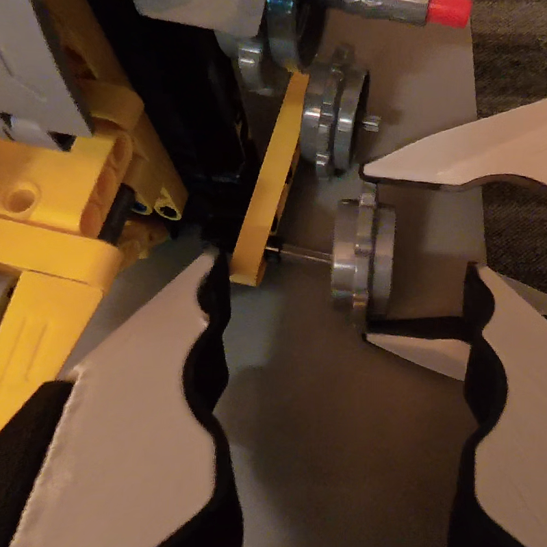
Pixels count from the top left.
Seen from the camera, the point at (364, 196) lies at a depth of 14.2 cm.
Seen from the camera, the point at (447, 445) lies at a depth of 14.7 cm.
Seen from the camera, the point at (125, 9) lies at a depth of 10.4 cm.
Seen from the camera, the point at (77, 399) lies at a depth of 9.2 cm.
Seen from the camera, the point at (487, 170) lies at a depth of 12.7 cm.
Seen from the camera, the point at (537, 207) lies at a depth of 96.3 cm.
